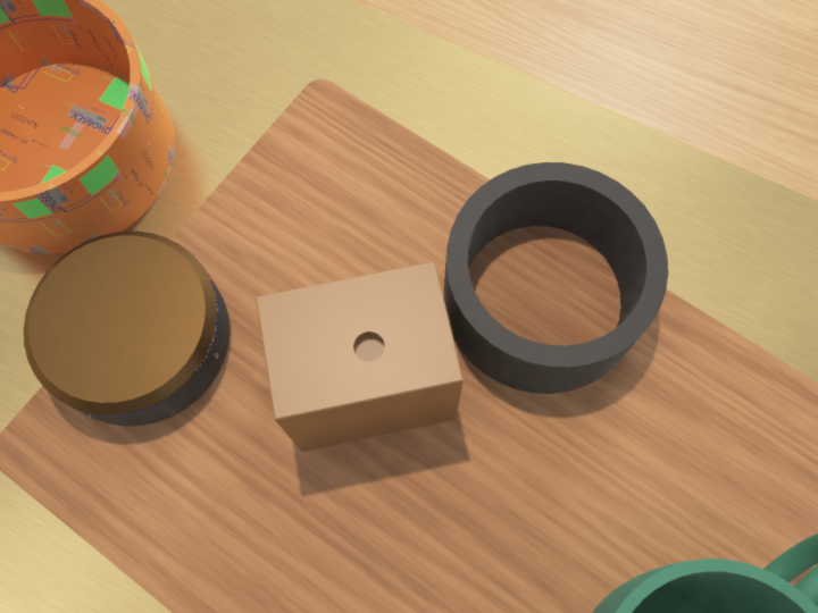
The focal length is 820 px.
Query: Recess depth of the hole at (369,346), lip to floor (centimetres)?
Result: 0.6 centimeters
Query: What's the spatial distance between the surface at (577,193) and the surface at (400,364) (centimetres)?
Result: 12.3 centimeters
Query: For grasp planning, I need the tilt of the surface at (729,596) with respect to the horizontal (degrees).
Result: 84 deg
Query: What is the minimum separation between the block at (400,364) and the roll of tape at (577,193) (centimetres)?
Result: 0.6 centimeters
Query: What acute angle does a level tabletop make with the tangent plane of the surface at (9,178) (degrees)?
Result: 0 deg
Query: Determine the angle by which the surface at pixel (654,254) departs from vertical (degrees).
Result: 90 deg
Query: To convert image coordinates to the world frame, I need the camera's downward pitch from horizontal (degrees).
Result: 71 deg
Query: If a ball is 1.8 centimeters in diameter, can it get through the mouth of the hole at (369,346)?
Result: no
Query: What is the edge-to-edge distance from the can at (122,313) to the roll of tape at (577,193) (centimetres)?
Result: 10.2 centimeters
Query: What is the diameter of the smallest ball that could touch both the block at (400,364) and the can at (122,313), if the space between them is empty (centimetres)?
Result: 2.6 centimeters
